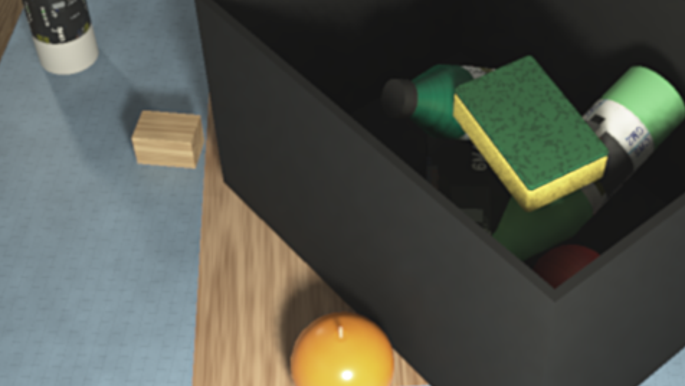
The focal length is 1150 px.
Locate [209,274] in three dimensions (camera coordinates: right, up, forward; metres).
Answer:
(-0.115, -0.070, 1.005)

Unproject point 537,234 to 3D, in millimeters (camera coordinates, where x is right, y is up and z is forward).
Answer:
(149, -31, 871)

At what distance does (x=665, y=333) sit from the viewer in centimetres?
87.8

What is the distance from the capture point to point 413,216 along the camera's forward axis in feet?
2.611

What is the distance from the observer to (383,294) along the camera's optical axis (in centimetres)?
90.5

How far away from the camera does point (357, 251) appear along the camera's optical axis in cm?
90.4

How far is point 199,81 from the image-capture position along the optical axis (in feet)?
3.855

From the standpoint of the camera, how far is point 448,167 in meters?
0.970

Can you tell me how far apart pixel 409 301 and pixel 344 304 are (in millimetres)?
117

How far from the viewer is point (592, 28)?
39.36 inches

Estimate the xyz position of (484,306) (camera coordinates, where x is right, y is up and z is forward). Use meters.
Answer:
(0.096, -0.077, 0.776)

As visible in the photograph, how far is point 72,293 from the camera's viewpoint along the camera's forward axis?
0.998 metres

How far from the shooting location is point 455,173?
3.165ft
